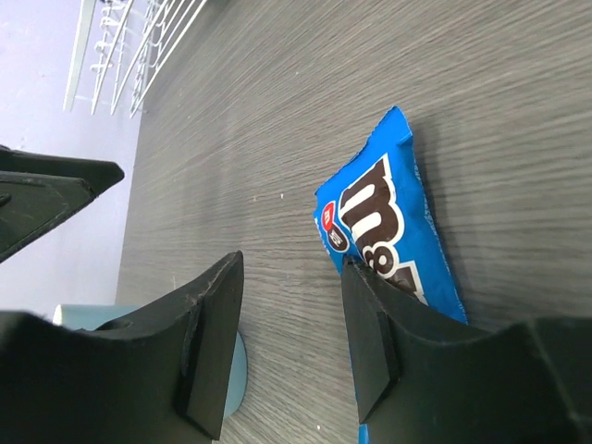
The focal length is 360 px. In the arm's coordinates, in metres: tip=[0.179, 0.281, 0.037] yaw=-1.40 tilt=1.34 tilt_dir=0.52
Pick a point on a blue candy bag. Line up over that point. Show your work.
Blue candy bag: pixel (373, 216)
Where the gripper would land: (345, 271)
Gap right in the image ≈ 0.041 m
Gap up in the image ≈ 0.011 m
Image right, in the arm's axes = (cos(yaw), sin(yaw)) = (cos(-1.40), sin(-1.40)) = (0.170, -0.985)
Image up, in the arm's axes = (-sin(yaw), cos(yaw)) = (0.985, 0.170)
Move = gap right × image right + gap up × image up = 0.041 × (0.170, -0.985) + 0.011 × (0.985, 0.170) = (0.018, -0.039) m
Target = tip + move = (0.179, 0.281) + (0.018, -0.039) = (0.197, 0.242) m
Distance to move = √(0.018² + (-0.039)²) = 0.043 m
Already lined up (within 0.02 m)? 0.043 ≥ 0.02, so no
